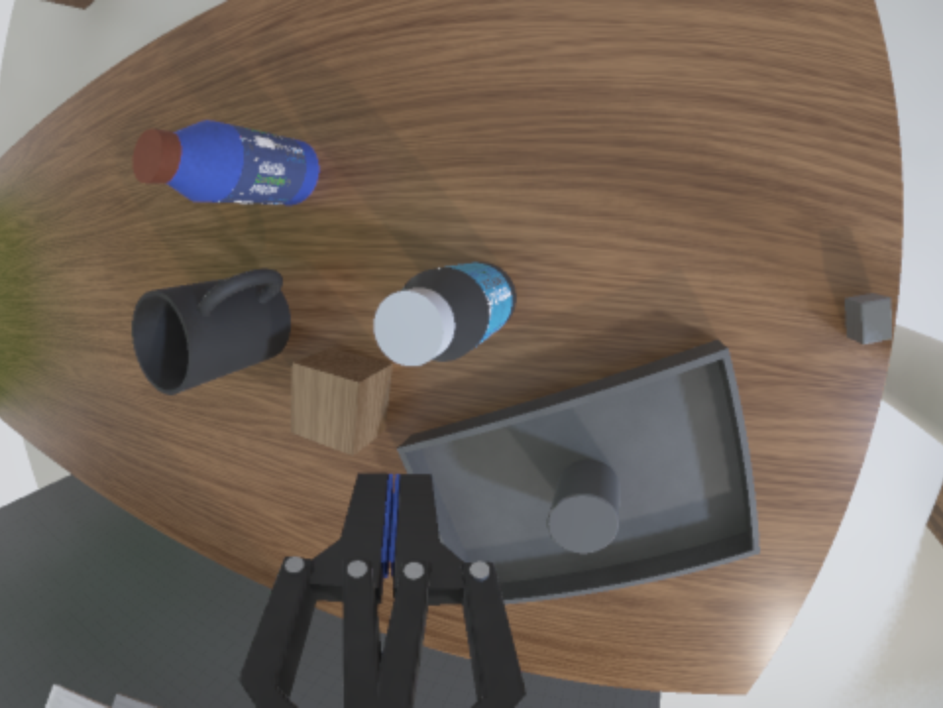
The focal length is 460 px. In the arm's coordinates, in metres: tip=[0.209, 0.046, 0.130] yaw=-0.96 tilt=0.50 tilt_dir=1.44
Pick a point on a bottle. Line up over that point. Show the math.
Bottle: at (444, 313)
Spot straight below the gripper: (513, 353)
Error right in the image ≈ -0.008 m
Error up in the image ≈ 0.040 m
Image right, in the arm's axes = (cos(yaw), sin(yaw)) = (cos(-0.96), sin(-0.96)) = (0.574, -0.819)
Image up, in the arm's axes = (-sin(yaw), cos(yaw)) = (0.819, 0.574)
Move = error right · image right + error up · image up = -0.008 · (0.574, -0.819) + 0.040 · (0.819, 0.574) = (0.028, 0.030) m
Goal = tip + move = (0.209, 0.046) + (0.028, 0.030) = (0.237, 0.076) m
Length of the move = √(0.028² + 0.030²) = 0.041 m
Lined up already (within 0.02 m)? 0.041 ≥ 0.02, so no
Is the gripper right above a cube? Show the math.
Cube: at (869, 317)
Spot straight below the gripper: (513, 353)
Error right in the image ≈ 0.216 m
Error up in the image ≈ 0.044 m
Image right, in the arm's axes = (cos(yaw), sin(yaw)) = (cos(-0.96), sin(-0.96)) = (0.574, -0.819)
Image up, in the arm's axes = (-sin(yaw), cos(yaw)) = (0.819, 0.574)
Move = error right · image right + error up · image up = 0.216 · (0.574, -0.819) + 0.044 · (0.819, 0.574) = (0.160, -0.152) m
Goal = tip + move = (0.209, 0.046) + (0.160, -0.152) = (0.369, -0.106) m
Length of the move = √(0.160² + (-0.152)²) = 0.221 m
Lined up (within 0.02 m)? 0.221 ≥ 0.02, so no
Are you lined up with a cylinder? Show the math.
Cylinder: at (584, 508)
Spot straight below the gripper: (513, 353)
Error right in the image ≈ 0.055 m
Error up in the image ≈ -0.073 m
Image right, in the arm's axes = (cos(yaw), sin(yaw)) = (cos(-0.96), sin(-0.96)) = (0.574, -0.819)
Image up, in the arm's axes = (-sin(yaw), cos(yaw)) = (0.819, 0.574)
Move = error right · image right + error up · image up = 0.055 · (0.574, -0.819) + (-0.073) · (0.819, 0.574) = (-0.028, -0.087) m
Goal = tip + move = (0.209, 0.046) + (-0.028, -0.087) = (0.181, -0.041) m
Length of the move = √((-0.028)² + (-0.087)²) = 0.091 m
Lined up (within 0.02 m)? 0.091 ≥ 0.02, so no
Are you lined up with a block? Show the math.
Block: at (340, 400)
Spot straight below the gripper: (513, 353)
Error right in the image ≈ -0.098 m
Error up in the image ≈ -0.028 m
Image right, in the arm's axes = (cos(yaw), sin(yaw)) = (cos(-0.96), sin(-0.96)) = (0.574, -0.819)
Image up, in the arm's axes = (-sin(yaw), cos(yaw)) = (0.819, 0.574)
Move = error right · image right + error up · image up = -0.098 · (0.574, -0.819) + (-0.028) · (0.819, 0.574) = (-0.079, 0.064) m
Goal = tip + move = (0.209, 0.046) + (-0.079, 0.064) = (0.130, 0.110) m
Length of the move = √((-0.079)² + 0.064²) = 0.102 m
Lined up (within 0.02 m)? 0.102 ≥ 0.02, so no
